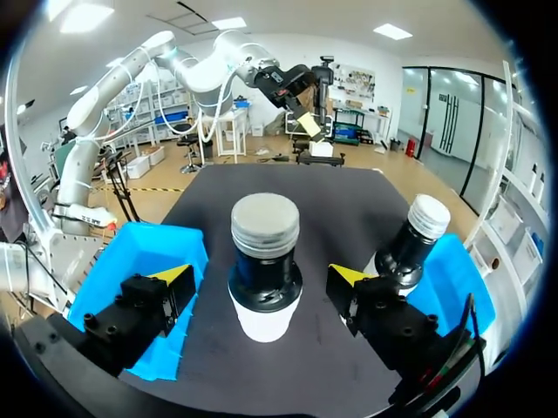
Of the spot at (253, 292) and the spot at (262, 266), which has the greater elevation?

the spot at (262, 266)

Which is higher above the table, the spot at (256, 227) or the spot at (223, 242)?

the spot at (256, 227)

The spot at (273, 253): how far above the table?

roughly 18.1 centimeters

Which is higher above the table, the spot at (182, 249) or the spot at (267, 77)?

the spot at (267, 77)

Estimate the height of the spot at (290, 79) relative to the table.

roughly 28.5 centimeters

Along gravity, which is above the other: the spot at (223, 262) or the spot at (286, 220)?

the spot at (286, 220)

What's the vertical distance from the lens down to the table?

roughly 25.8 centimeters

